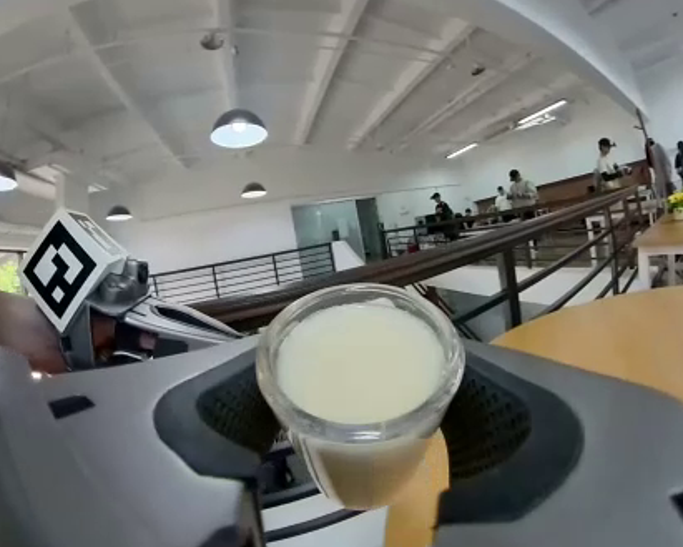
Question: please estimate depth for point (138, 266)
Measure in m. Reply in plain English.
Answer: From the lens, point (138, 266) is about 0.21 meters away.

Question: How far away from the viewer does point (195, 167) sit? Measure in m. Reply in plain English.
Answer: Point (195, 167) lies at roughly 5.30 meters from the camera.

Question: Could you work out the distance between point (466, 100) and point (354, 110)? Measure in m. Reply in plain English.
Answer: The Euclidean distance from point (466, 100) to point (354, 110) measures 2.38 meters.

